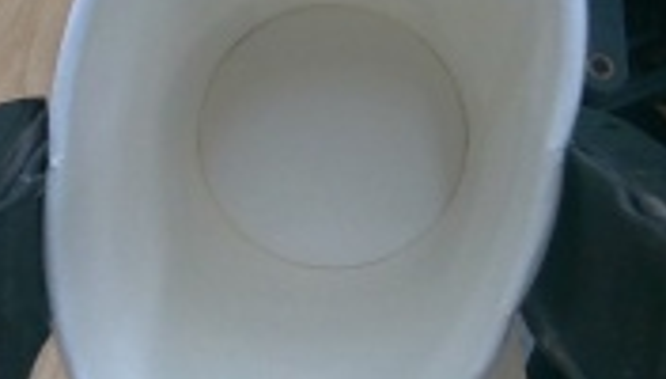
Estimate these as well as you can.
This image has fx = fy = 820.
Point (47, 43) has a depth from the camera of 0.372m.
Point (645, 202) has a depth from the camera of 0.083m.
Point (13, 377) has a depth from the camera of 0.083m.
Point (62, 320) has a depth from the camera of 0.091m.
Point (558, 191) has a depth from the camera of 0.094m.
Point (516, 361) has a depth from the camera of 0.341m.
